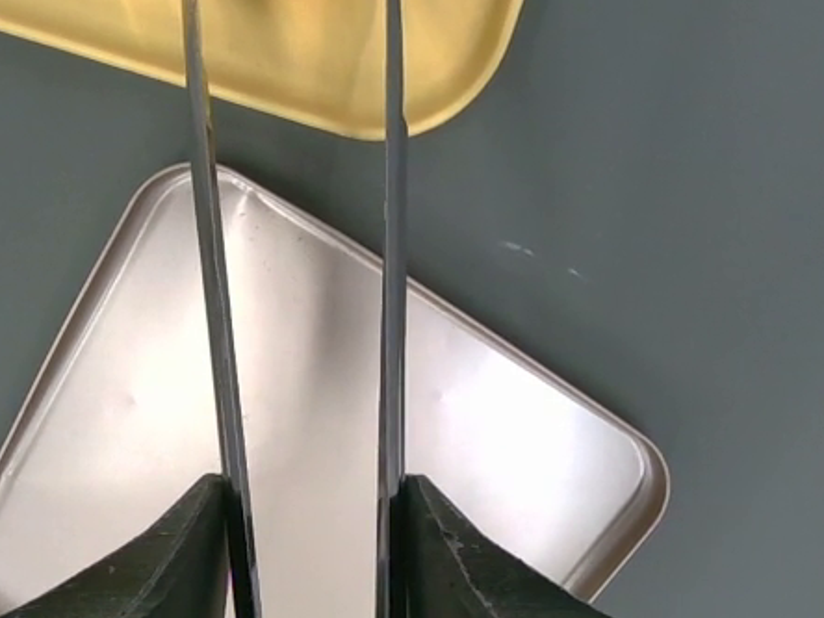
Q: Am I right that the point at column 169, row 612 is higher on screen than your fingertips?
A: No.
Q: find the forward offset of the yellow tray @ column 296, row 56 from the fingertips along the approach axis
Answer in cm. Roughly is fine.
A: 12 cm.
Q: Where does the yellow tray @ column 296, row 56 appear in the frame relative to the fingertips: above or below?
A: Above.
